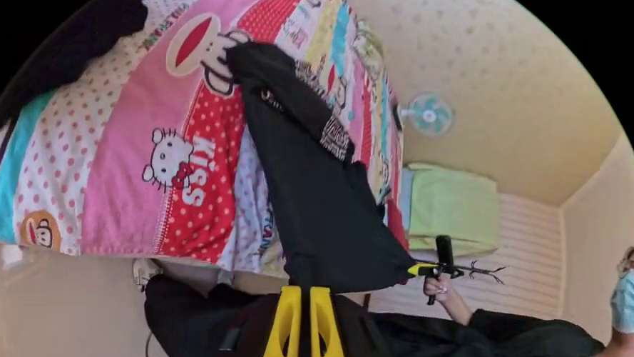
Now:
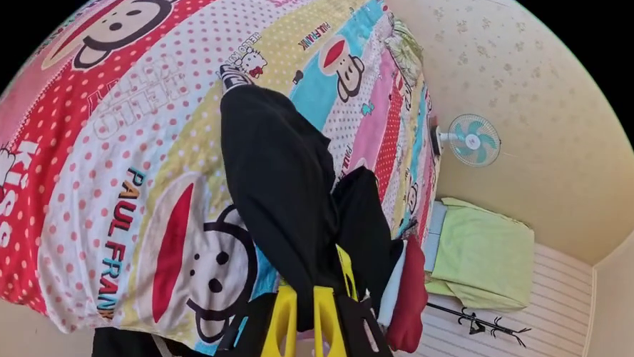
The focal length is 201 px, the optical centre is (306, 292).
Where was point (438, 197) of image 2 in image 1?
[405, 164]
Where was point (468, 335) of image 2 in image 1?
[448, 280]
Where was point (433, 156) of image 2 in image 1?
[397, 132]
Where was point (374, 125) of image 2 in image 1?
[357, 126]
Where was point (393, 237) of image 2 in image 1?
[377, 203]
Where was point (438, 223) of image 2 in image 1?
[408, 186]
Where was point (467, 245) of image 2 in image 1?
[436, 202]
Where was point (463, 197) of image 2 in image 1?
[427, 160]
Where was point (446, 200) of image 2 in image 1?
[412, 165]
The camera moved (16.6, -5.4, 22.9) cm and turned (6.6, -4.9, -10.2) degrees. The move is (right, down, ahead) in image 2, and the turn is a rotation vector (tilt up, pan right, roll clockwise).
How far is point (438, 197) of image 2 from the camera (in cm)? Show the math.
Same point in image 1: (405, 164)
Lens distortion: too large to triangulate
Estimated depth: about 176.4 cm
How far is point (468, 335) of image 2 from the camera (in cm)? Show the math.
Same point in image 1: (448, 280)
Lens distortion: too large to triangulate
Estimated depth: about 177.3 cm
